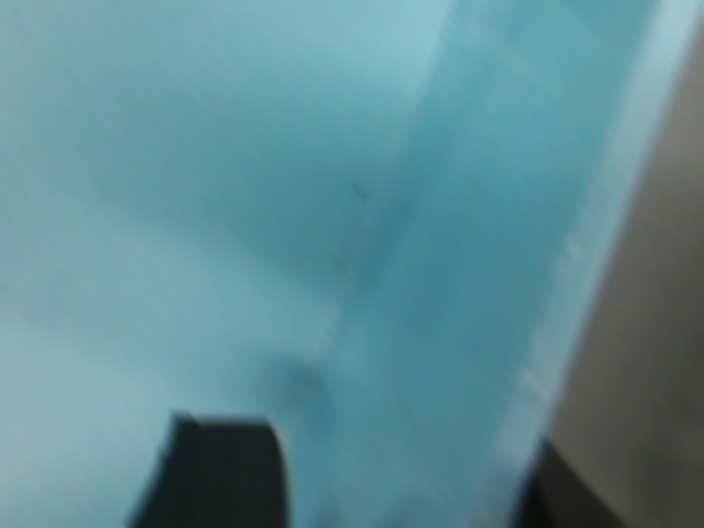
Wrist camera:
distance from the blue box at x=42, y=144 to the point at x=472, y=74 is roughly 3.3 inches
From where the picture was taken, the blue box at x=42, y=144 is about 7.3 inches away.
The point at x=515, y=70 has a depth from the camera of 5.6 inches.
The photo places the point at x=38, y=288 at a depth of 7.2 inches.
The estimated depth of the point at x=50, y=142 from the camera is 7.3 inches.
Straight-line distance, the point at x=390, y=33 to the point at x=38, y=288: 3.6 inches.
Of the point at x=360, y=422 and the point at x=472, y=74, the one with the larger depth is the point at x=472, y=74.
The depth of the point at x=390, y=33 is 8.0 inches.
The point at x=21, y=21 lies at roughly 7.3 inches from the camera.
